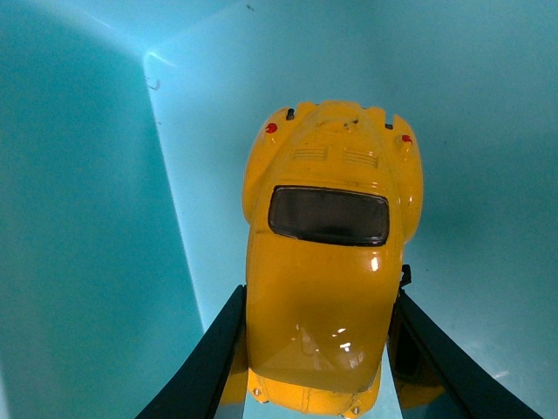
**How far from the camera would you say the yellow beetle toy near (331, 263) is? Report lengths in inches.**
3.0 inches

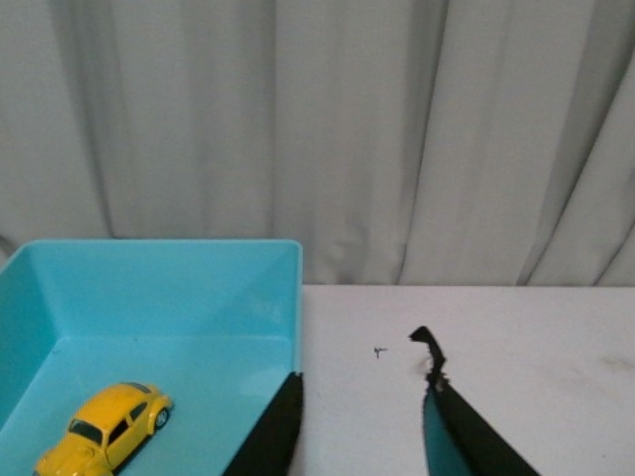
**How far from the camera would you say the surface at (508, 282) is? Report lengths in inches.**
23.5 inches

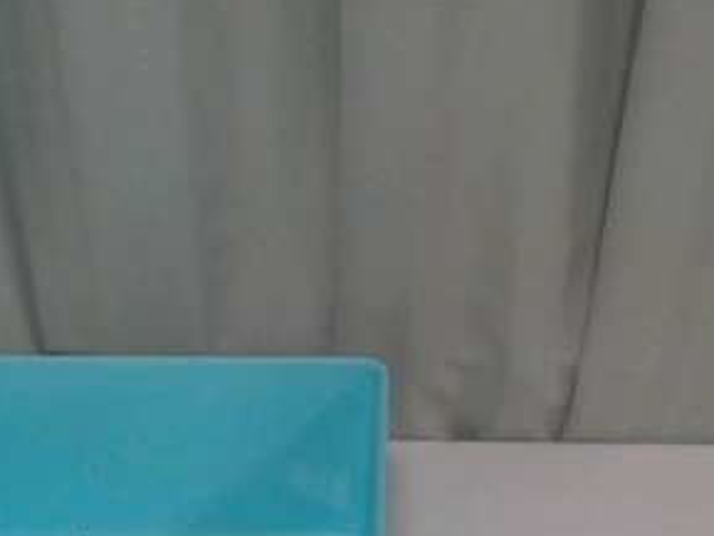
**How far from the camera would you say the surface at (176, 16) is? Report lengths in inches.**
18.1 inches

